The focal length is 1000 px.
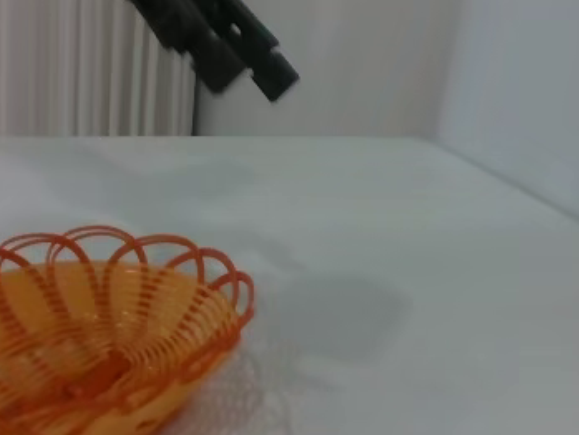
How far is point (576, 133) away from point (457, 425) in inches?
14.21

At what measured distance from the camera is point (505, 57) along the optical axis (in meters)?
0.822

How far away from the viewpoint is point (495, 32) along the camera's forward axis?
0.834m

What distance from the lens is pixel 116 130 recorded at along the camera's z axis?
6.562ft

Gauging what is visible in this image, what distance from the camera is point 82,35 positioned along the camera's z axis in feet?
6.255

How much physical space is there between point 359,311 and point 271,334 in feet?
0.205

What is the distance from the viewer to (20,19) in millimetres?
1856

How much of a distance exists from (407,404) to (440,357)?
2.18 inches

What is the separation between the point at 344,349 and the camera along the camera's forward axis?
495 mm

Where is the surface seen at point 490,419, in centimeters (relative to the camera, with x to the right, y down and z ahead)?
(8.7, 8.8, 44.9)

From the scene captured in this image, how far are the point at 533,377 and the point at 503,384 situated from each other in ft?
0.060

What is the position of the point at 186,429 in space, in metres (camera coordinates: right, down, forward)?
(-0.042, 0.086, 0.408)

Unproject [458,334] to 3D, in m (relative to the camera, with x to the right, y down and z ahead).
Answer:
(0.087, 0.060, 0.528)

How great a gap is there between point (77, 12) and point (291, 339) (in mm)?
1516

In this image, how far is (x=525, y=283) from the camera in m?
0.608

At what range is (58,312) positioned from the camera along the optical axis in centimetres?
44.6

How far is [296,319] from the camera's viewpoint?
0.518 metres

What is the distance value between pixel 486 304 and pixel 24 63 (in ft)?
4.902
